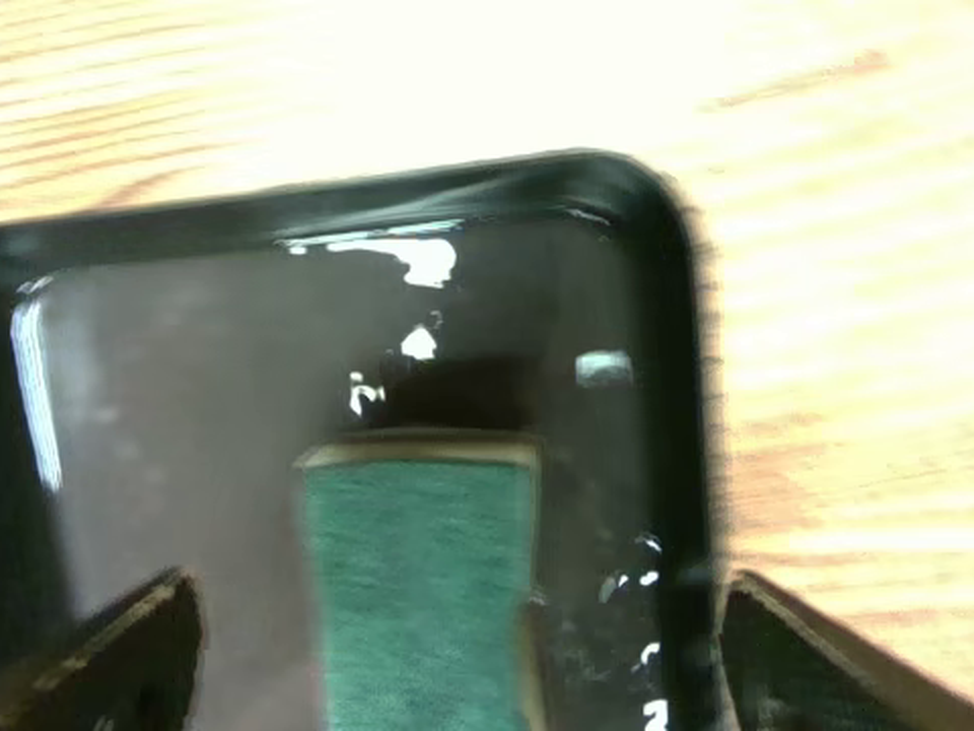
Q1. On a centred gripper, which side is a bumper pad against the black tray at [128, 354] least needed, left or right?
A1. Right

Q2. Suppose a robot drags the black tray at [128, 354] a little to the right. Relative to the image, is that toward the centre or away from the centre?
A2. Toward the centre

